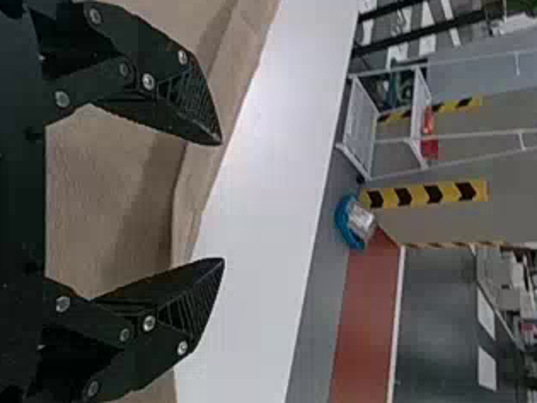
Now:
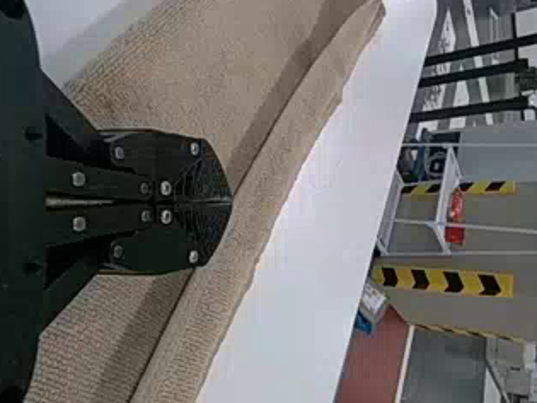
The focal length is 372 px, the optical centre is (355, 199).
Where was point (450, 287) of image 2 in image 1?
[431, 199]
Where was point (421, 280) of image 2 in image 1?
[405, 197]
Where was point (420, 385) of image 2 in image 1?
[416, 300]
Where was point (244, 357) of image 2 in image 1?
[261, 117]
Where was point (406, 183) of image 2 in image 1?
[381, 112]
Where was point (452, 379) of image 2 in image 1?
[446, 297]
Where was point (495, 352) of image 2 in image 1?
[485, 273]
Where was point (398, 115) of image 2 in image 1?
out of view
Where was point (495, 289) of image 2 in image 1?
[471, 193]
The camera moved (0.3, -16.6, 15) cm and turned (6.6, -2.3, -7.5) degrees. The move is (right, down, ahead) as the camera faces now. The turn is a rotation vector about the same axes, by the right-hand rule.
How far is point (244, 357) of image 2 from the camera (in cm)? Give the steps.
Same point in image 1: (261, 117)
Lens distortion: small
Without the rotation = (261, 117) rotated by (-6.6, 2.3, 7.5) degrees = (287, 151)
Disparity in y = 151 − 357 = -206 px
Pixels from centre = 151 − 199 = -48 px
Depth = (focal length × move down − pixels from centre × move ahead) / disparity = (372 × (-16.6) − (-48) × 15) / (-206) = (-6175.2 − (-720)) / (-206) = -5455.2 / (-206) = 26.5 cm
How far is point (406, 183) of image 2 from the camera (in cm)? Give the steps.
Same point in image 1: (381, 112)
Lens distortion: small
Without the rotation = (381, 112) rotated by (-6.6, 2.3, 7.5) degrees = (404, 161)
Disparity in y = 161 − 183 = -22 px
Pixels from centre = 161 − 199 = -38 px
Depth = (focal length × move down − pixels from centre × move ahead) / disparity = (372 × (-16.6) − (-38) × 15) / (-22) = (-6175.2 − (-570)) / (-22) = -5605.2 / (-22) = 254.8 cm
